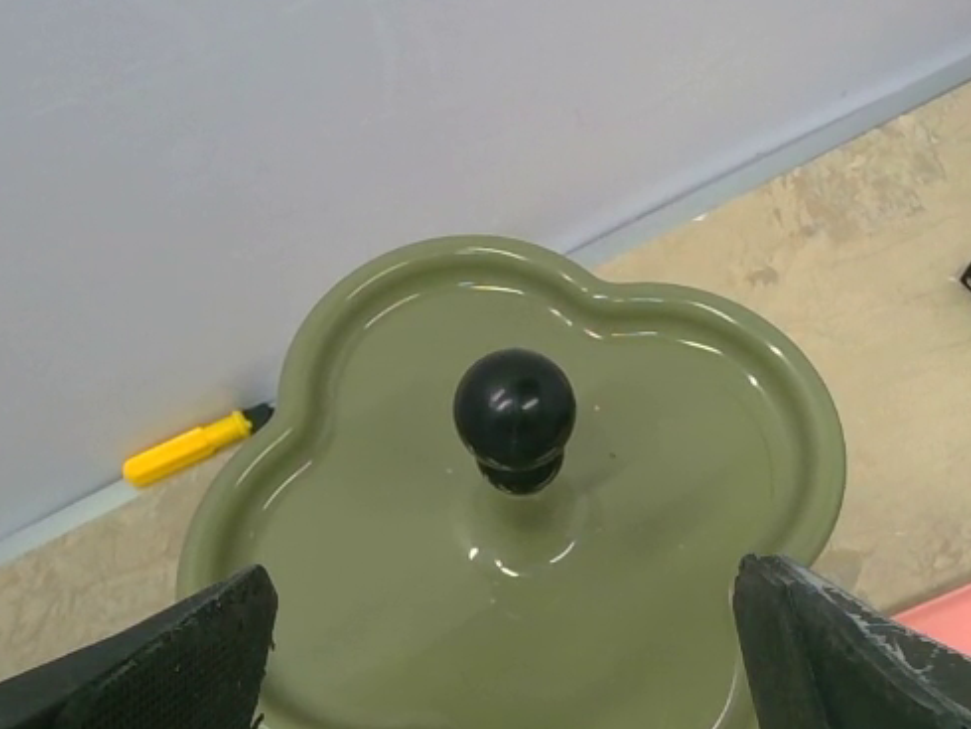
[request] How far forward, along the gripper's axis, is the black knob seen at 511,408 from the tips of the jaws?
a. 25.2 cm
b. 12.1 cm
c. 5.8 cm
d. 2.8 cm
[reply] c.
